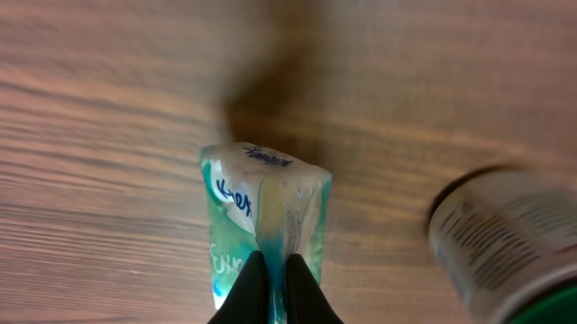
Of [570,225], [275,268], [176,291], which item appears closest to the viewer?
[275,268]

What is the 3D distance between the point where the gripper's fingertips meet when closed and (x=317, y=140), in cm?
6.1

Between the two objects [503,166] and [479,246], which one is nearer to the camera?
[479,246]

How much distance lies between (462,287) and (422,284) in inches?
2.56

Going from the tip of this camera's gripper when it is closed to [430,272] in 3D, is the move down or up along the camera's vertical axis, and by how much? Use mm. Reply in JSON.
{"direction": "down", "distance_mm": 34}

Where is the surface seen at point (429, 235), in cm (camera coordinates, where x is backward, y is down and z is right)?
(-15.8, 4.1, 7.8)

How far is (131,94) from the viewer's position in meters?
0.123

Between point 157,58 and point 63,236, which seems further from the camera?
point 63,236

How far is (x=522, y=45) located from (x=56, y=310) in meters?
0.299

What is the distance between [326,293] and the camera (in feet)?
0.616

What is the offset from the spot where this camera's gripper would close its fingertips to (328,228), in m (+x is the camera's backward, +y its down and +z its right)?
(-0.065, 0.002, 0.024)

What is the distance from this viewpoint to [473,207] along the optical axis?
13.3 cm

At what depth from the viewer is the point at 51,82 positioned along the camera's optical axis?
4.72 inches

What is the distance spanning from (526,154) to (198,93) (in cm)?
15.5

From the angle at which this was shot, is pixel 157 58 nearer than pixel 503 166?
Yes

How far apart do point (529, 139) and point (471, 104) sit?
3.7 cm

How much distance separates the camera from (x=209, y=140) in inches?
5.25

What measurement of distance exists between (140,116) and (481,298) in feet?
0.520

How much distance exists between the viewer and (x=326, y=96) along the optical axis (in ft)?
0.407

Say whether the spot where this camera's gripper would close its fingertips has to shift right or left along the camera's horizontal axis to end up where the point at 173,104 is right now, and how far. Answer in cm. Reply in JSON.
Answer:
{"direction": "left", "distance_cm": 4.8}

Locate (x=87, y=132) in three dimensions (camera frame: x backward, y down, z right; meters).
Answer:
(-0.131, -0.013, -0.090)

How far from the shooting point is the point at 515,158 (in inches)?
5.50

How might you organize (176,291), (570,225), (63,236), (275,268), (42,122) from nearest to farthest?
(275,268) < (570,225) < (42,122) < (63,236) < (176,291)

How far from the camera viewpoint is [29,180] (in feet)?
0.471

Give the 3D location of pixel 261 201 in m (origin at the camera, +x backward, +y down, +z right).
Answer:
(-0.087, 0.012, -0.007)

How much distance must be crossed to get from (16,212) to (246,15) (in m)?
0.158

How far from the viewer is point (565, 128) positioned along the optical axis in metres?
0.132
